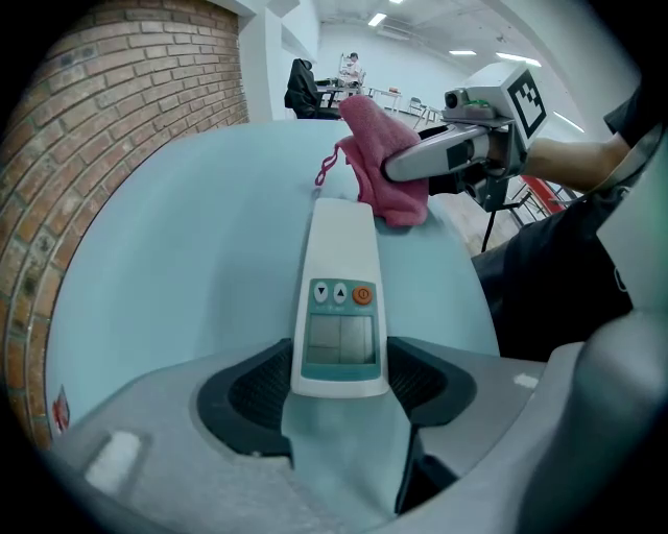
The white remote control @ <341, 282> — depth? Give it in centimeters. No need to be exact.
11
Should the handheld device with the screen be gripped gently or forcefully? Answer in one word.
Gently
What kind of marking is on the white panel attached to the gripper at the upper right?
It has a black-and-white square marker made of blocky shapes.
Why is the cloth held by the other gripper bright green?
The cloth isn't green; it's pink.
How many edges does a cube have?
A cube has twelve edges.
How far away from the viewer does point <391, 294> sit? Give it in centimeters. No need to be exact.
13
